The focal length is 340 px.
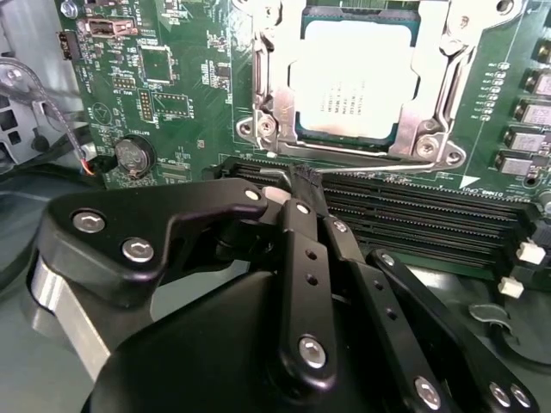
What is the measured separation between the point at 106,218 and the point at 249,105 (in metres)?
0.098

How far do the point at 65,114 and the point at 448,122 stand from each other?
0.709ft

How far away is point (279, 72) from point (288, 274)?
91mm

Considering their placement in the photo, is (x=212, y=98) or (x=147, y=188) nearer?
(x=147, y=188)

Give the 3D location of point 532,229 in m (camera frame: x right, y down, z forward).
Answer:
(0.103, 0.010, 0.134)

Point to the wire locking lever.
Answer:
[379,168]

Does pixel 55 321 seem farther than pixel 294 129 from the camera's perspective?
No

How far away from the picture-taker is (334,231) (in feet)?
0.400

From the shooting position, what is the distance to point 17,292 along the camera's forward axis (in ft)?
0.523

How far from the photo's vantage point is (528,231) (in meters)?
0.137

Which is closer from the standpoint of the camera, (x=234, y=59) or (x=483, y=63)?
(x=483, y=63)

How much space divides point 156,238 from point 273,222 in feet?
0.149

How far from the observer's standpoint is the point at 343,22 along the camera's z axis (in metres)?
0.124

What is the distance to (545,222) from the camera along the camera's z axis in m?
0.135

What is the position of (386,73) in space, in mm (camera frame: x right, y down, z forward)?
(43, -49, 129)

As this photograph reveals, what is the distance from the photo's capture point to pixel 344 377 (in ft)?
0.233

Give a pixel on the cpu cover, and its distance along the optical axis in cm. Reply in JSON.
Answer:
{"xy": [268, 95], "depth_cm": 14.8}

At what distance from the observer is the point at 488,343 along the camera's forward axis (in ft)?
0.490

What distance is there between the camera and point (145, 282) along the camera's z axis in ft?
0.230
